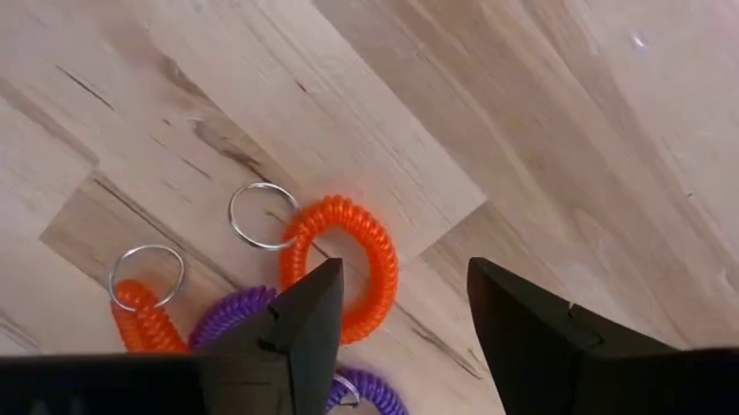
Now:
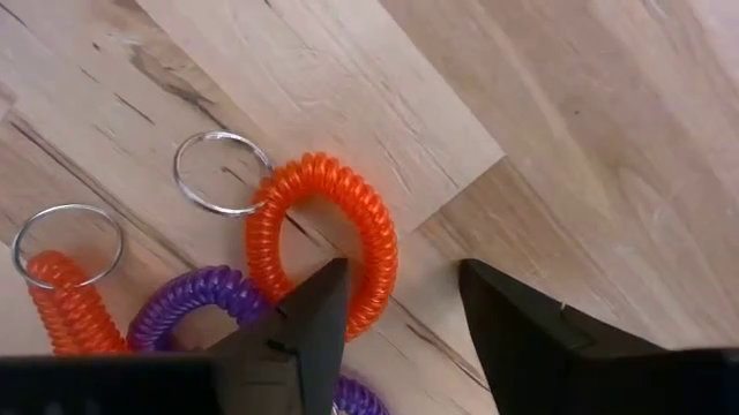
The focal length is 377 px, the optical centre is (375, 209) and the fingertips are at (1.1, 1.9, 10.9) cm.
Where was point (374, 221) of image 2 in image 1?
[381, 248]
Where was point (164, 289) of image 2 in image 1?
[216, 307]
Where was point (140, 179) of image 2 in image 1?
[200, 222]
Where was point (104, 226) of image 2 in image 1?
[172, 260]
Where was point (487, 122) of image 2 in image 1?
[474, 176]
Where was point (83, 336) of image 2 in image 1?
[159, 347]
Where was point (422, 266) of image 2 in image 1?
[424, 283]
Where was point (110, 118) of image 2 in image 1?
[175, 174]
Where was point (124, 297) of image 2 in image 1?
[185, 315]
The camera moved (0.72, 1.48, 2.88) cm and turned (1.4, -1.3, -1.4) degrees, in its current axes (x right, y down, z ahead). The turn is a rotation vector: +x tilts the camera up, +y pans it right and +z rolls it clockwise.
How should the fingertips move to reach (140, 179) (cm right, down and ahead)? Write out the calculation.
Match in image 1: (200, 222)
Lens distortion: small
Without the rotation = (200, 222) rotated by (-1.4, 1.3, 1.4) degrees = (210, 227)
Disparity in x = 210 - 140 = 70 px
Pixels from centre = 210 - 375 = -165 px
Depth = (focal length × move right - pixels from centre × move ahead) / disparity = (377 × 0.72 - (-165) × 2.88) / 70 = (271.44 - (-475.2)) / 70 = 746.64 / 70 = 10.7 cm
Right of the camera = (x - centre x) × depth / focal length = (140 - 375) × 10.7 / 377 = -6.7 cm
Down from the camera = (y - centre y) × depth / focal length = (179 - 209) × 10.7 / 377 = -0.9 cm
Offset = (right, down, depth) - fingertips = (-6.7, -0.9, 10.7) - (1.1, 1.9, 10.9) = (-7.8, -2.8, -0.2) cm
Would closing now pinch that exact spot? no
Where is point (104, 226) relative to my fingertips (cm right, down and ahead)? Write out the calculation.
Match in image 1: (172, 260)
Lens distortion: small
Without the rotation = (172, 260) rotated by (-1.4, 1.3, 1.4) degrees = (181, 264)
Disparity in x = 181 - 104 = 77 px
Pixels from centre = 181 - 375 = -194 px
Depth = (focal length × move right - pixels from centre × move ahead) / disparity = (377 × 0.72 - (-194) × 2.88) / 77 = (271.44 - (-558.72)) / 77 = 830.16 / 77 = 10.8 cm
Right of the camera = (x - centre x) × depth / focal length = (104 - 375) × 10.8 / 377 = -7.8 cm
Down from the camera = (y - centre y) × depth / focal length = (226 - 209) × 10.8 / 377 = 0.5 cm
Offset = (right, down, depth) - fingertips = (-7.8, 0.5, 10.8) - (1.1, 1.9, 10.9) = (-8.9, -1.4, -0.1) cm
Would closing now pinch that exact spot? no
